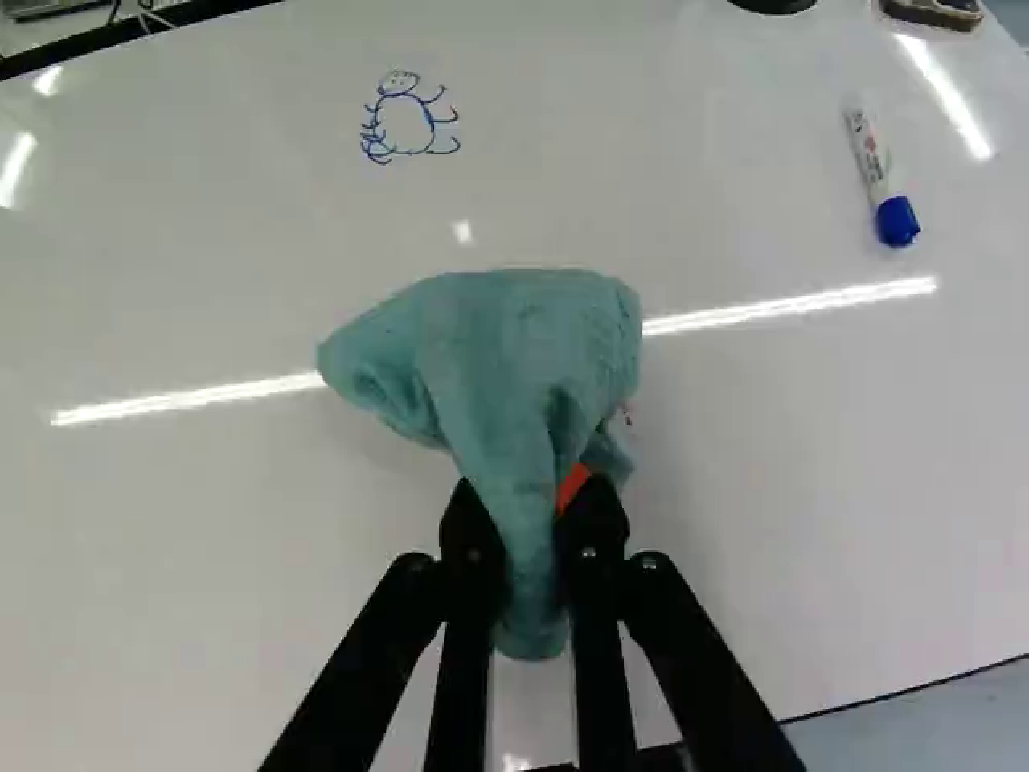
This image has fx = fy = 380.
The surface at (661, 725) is zero centimetres above the table.
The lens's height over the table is twenty-one centimetres.
